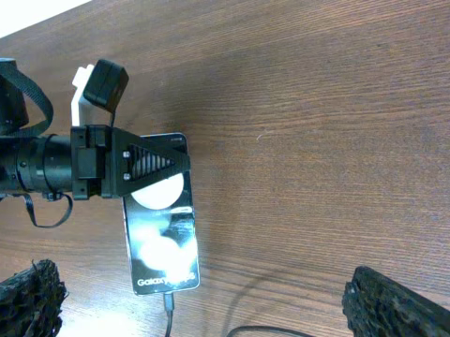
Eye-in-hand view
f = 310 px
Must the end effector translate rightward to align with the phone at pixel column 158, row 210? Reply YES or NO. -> NO
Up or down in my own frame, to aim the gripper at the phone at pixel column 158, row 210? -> It's down.
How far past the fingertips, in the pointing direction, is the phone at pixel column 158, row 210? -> Still 21.3 cm.
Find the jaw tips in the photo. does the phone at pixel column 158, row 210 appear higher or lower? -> In the photo, the phone at pixel column 158, row 210 appears higher than the jaw tips.
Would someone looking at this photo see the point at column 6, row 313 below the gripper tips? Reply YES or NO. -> YES.
